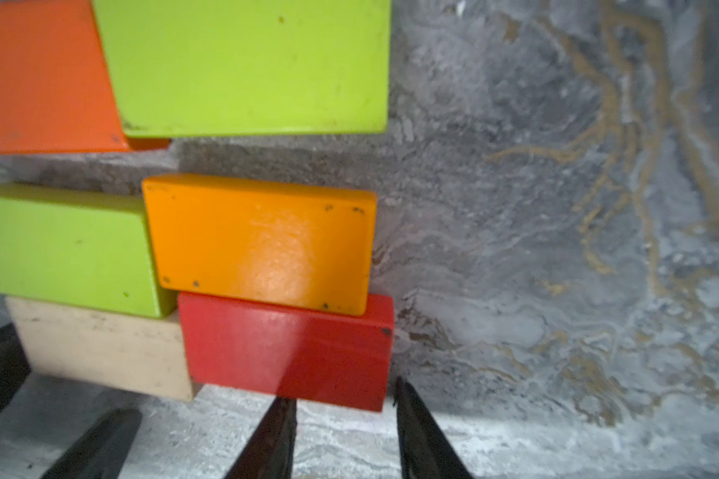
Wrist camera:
To line the gripper up with the red block near (277, 349) in its own frame, it must move 29 millimeters up.
The orange block near (249, 240) sits 63 millimeters from the gripper's fingertips.
Distance from the claw tips to the small bare-wood block near (114, 349) is estimated at 76 millimeters.
To center on the red block near (277, 349), the arm must translate left.
